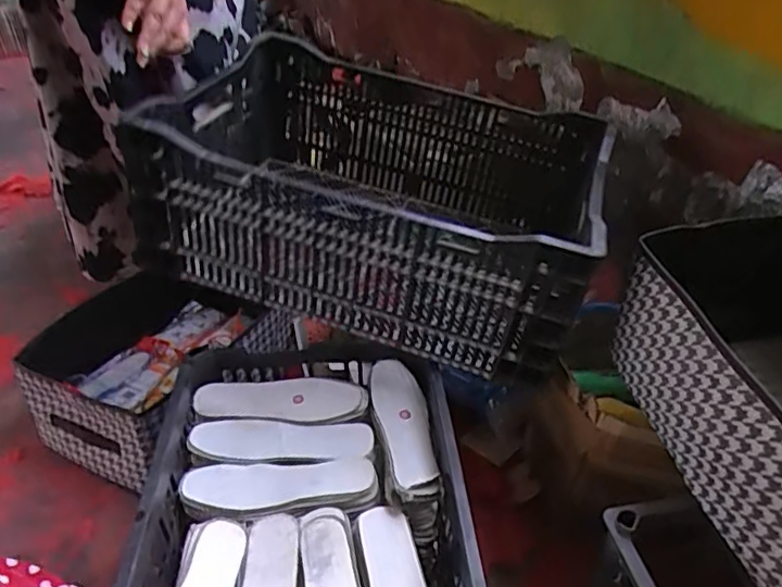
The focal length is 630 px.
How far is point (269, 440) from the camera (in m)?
0.794
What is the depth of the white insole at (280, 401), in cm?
84.2
